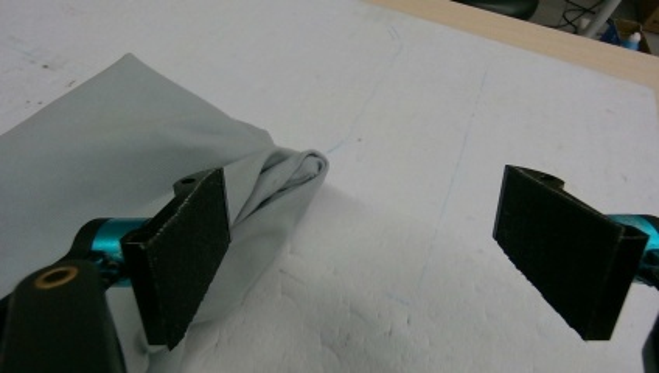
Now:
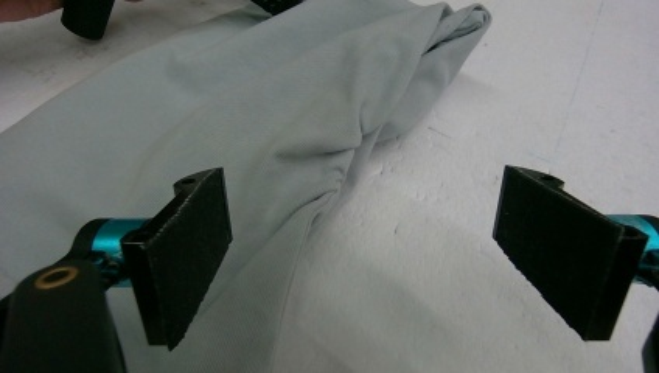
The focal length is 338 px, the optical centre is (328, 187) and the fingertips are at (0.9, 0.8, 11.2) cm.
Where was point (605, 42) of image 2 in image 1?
[484, 126]
